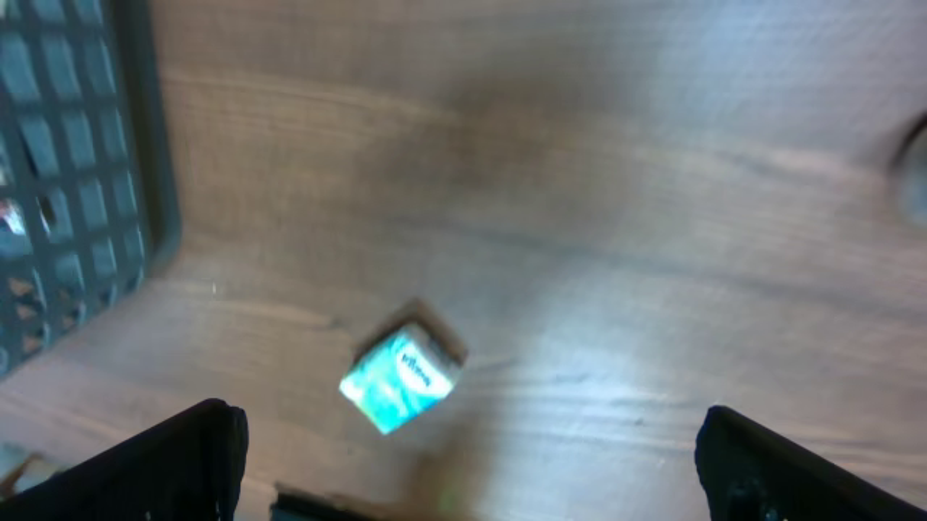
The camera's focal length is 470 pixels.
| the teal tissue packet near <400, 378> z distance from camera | 322 mm |
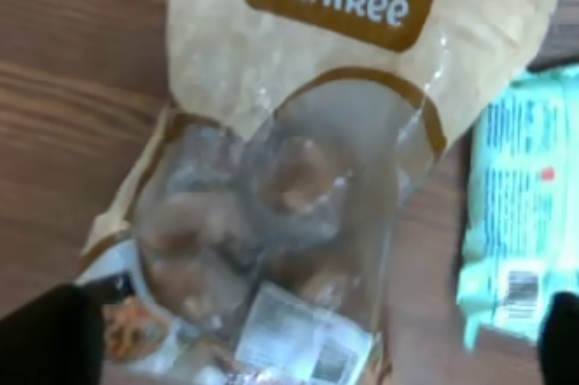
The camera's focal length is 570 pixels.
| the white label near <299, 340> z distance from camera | 222 mm |
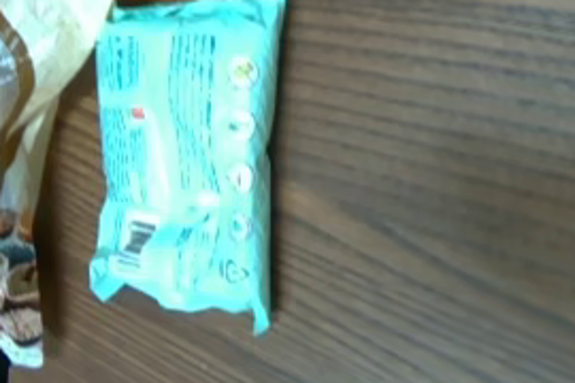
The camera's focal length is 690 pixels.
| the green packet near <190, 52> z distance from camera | 253 mm |
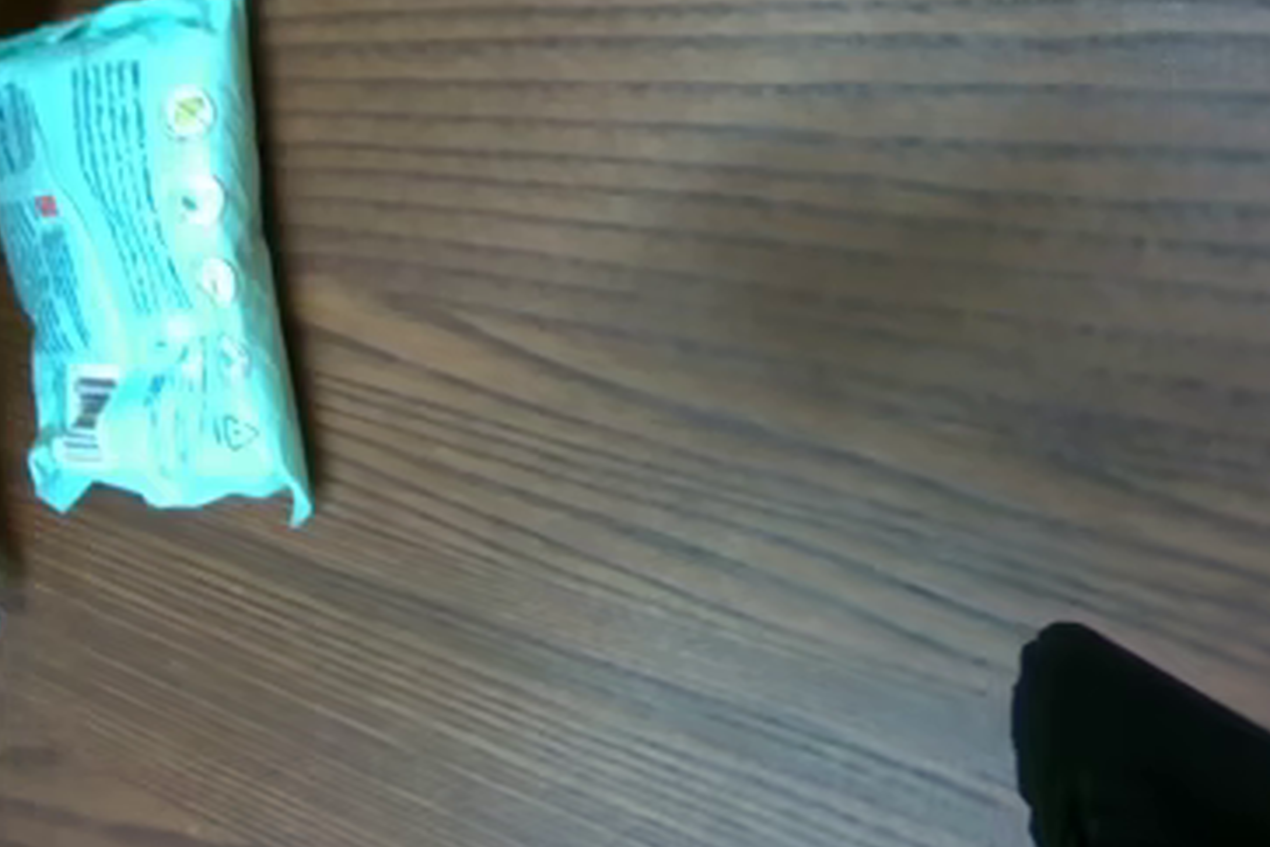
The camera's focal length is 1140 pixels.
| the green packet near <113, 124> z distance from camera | 255 mm |
